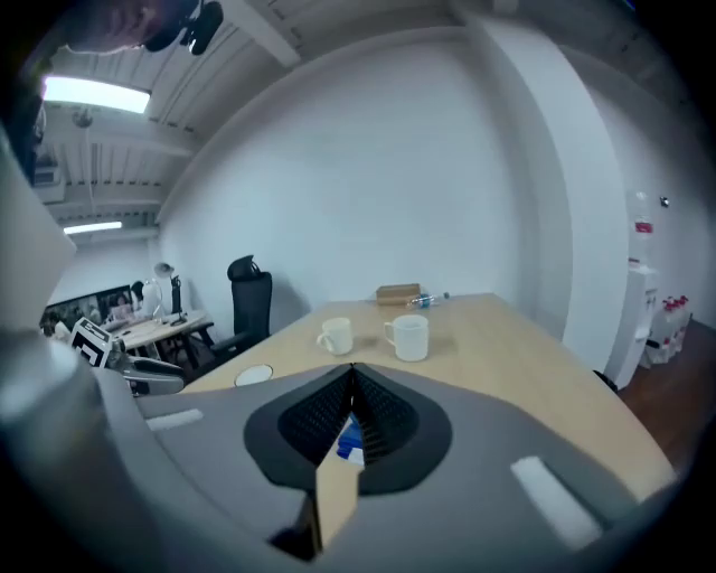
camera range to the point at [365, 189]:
875 millimetres
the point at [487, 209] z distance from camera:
677 millimetres
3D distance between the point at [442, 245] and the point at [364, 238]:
423 millimetres
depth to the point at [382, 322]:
650 millimetres
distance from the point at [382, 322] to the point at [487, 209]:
753 millimetres
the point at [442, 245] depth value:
795 millimetres
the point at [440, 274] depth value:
825 millimetres
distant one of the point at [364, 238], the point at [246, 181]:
the point at [246, 181]
